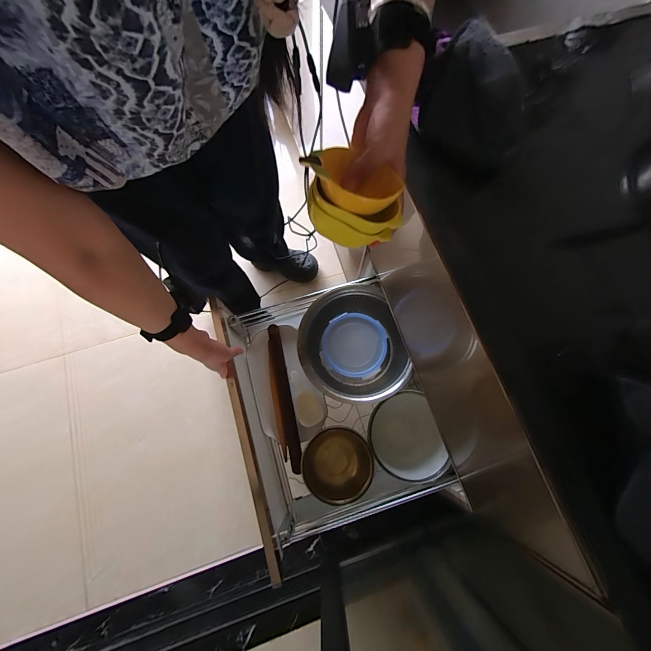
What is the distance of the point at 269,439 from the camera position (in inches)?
31.42

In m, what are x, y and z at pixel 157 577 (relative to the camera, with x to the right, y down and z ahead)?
(-0.524, 0.786, 0.923)

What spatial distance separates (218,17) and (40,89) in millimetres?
136

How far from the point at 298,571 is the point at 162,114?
3.649 ft

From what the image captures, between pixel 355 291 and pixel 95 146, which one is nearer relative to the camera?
pixel 95 146

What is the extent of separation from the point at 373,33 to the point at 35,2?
273mm

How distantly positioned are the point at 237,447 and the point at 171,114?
0.906 metres

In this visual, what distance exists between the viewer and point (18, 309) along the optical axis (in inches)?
41.80

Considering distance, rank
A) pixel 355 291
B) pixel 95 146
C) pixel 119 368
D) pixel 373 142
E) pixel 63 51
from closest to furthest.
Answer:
pixel 63 51, pixel 95 146, pixel 373 142, pixel 355 291, pixel 119 368

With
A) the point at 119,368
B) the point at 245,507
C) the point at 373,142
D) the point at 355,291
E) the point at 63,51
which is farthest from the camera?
the point at 119,368

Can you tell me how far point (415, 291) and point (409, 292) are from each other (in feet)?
0.050

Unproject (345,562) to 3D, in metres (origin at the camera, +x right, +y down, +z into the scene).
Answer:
(0.058, 0.697, 0.869)

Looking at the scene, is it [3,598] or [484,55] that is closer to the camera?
[484,55]

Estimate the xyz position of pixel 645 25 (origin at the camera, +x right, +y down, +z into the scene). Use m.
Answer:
(0.500, -0.469, 0.461)

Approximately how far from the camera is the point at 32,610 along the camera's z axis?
2.965ft

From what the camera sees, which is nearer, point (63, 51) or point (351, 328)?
point (63, 51)

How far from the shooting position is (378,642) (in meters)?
0.849

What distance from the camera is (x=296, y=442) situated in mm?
741

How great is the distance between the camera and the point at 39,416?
0.994 meters

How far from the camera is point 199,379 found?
3.326 ft

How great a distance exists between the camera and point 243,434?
2.008ft

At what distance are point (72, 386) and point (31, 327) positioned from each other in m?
0.268

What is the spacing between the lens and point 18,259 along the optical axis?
1087 mm
